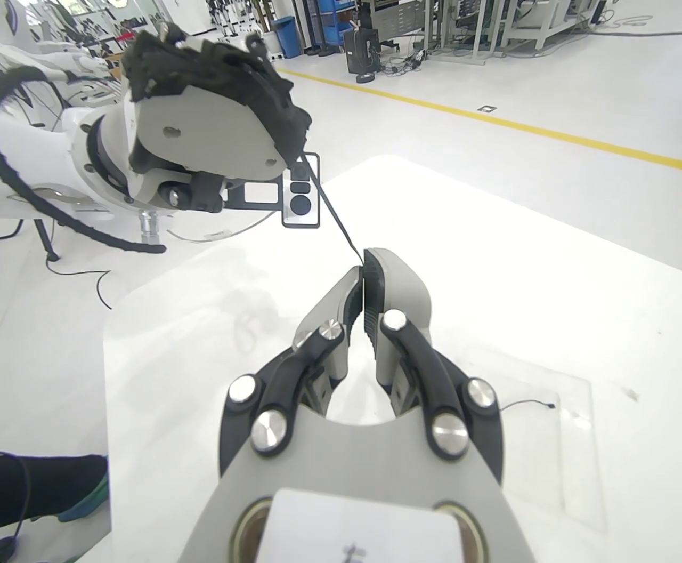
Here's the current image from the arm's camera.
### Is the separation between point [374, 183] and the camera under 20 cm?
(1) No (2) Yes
(1) No

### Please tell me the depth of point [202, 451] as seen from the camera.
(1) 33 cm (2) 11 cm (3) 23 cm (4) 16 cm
(3) 23 cm

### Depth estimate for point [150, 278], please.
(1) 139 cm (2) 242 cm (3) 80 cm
(1) 139 cm

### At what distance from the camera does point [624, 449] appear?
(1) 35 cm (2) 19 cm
(2) 19 cm

